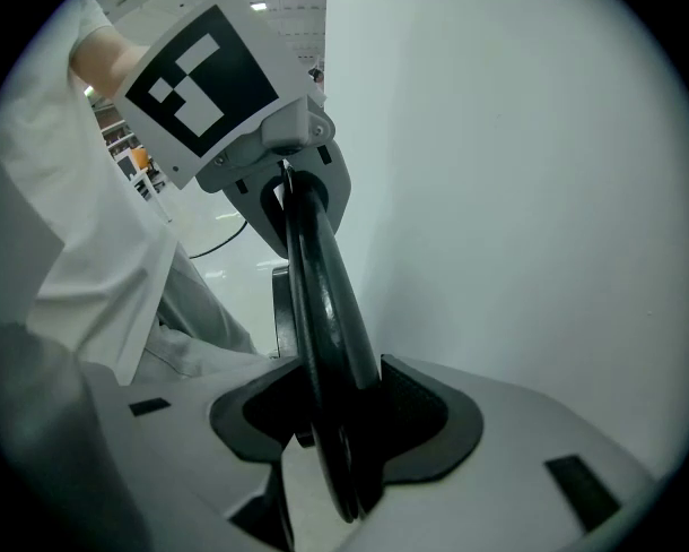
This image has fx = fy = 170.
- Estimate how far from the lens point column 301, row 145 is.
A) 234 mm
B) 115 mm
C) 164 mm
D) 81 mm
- D
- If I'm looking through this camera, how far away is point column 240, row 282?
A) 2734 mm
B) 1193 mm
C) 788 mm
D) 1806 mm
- B
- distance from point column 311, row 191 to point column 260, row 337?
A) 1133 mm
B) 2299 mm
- A
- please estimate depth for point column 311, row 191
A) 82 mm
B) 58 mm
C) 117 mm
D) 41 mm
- C
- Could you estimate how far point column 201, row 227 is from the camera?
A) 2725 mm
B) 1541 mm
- B
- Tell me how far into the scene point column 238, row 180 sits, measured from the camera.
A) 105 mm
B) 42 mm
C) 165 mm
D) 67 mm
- A
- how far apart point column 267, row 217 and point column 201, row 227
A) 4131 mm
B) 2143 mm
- B
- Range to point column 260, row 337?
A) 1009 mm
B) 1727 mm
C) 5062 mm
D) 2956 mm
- A
